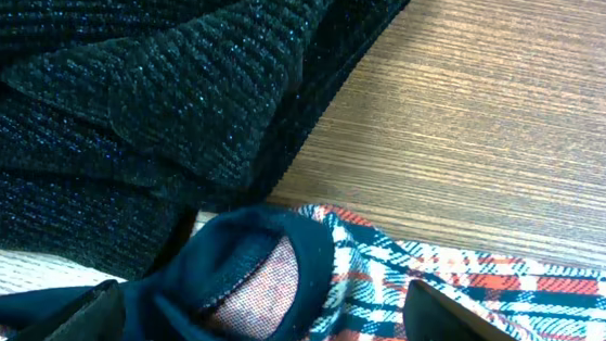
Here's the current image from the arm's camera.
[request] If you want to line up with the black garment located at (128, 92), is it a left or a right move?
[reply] left
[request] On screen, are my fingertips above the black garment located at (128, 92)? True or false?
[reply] false
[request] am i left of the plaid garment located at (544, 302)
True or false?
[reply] true
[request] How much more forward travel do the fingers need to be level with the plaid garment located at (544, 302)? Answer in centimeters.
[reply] 2.6
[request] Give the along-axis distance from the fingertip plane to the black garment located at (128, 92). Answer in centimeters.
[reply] 0.7
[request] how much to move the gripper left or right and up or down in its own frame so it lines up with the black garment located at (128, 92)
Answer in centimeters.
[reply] left 3.0, up 5.4
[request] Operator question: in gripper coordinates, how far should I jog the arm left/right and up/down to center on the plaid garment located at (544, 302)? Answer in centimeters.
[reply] right 10.5, down 2.9
